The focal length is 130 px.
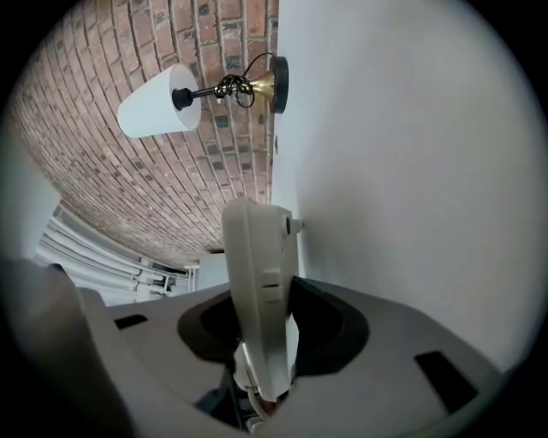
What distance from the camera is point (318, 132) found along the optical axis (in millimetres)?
129

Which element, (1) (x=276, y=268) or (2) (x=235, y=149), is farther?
(2) (x=235, y=149)

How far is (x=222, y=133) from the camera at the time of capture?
0.37 meters

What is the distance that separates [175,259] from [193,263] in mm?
271

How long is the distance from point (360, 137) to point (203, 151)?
0.51 metres

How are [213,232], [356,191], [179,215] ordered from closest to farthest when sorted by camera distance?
[356,191] → [179,215] → [213,232]

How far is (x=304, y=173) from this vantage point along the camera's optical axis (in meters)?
0.19

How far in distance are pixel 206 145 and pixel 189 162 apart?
0.11 meters

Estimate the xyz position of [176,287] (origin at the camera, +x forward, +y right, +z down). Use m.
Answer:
(1.920, -1.803, 1.280)

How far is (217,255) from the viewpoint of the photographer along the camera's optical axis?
1232 mm

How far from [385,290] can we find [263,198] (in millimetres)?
675

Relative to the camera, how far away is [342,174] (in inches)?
4.06

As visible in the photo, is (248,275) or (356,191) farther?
(356,191)

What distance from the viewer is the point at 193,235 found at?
0.98 metres

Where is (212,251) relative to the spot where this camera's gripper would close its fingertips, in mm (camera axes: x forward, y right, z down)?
(1262, -680, 325)

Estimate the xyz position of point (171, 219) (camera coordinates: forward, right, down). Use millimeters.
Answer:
(739, -682, 5)

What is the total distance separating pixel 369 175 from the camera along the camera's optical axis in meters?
0.07

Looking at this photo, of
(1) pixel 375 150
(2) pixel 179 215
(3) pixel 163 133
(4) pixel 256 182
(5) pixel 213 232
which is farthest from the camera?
(5) pixel 213 232

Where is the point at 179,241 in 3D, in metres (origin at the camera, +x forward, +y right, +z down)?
(1.048, -0.879, 0.215)

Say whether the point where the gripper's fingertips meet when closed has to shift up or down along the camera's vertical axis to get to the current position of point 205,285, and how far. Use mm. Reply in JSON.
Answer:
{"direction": "down", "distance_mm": 582}

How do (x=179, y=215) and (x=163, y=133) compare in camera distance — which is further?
(x=179, y=215)

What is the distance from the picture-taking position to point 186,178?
1.642 ft

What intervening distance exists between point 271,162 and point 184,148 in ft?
1.11

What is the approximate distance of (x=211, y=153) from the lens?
42.9 centimetres

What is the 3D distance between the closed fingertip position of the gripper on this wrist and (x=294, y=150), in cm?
21.7

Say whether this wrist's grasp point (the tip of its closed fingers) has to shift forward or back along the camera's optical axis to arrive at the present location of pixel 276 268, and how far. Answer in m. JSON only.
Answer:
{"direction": "back", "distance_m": 0.035}

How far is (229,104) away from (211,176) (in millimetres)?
305
